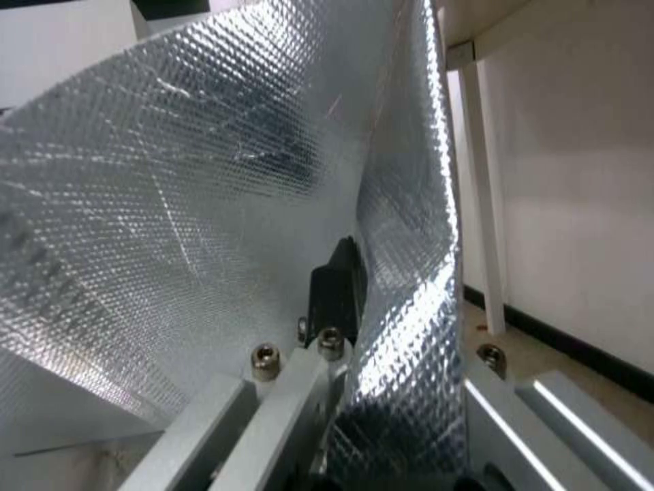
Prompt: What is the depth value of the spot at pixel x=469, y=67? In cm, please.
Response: Approximately 95.1 centimetres.

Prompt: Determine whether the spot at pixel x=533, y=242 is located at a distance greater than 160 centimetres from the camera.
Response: no

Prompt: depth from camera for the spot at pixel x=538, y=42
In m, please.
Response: It's roughly 0.853 metres from the lens.

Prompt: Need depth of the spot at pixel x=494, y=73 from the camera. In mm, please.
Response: Close to 1020 millimetres.

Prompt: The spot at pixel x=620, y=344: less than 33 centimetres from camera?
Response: no

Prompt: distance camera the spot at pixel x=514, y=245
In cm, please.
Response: It's roughly 106.3 centimetres from the lens.

